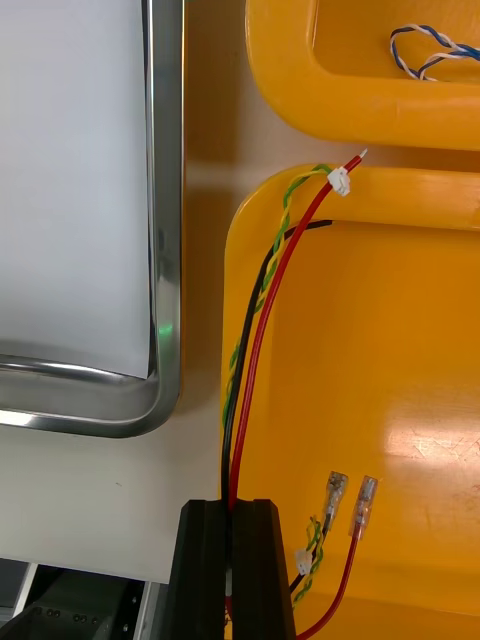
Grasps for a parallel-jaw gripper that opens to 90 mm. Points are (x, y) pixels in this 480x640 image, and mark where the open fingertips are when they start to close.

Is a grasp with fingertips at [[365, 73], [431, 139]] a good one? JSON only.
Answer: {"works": false, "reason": "misses"}

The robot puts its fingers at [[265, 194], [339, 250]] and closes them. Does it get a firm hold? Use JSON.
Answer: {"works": true}

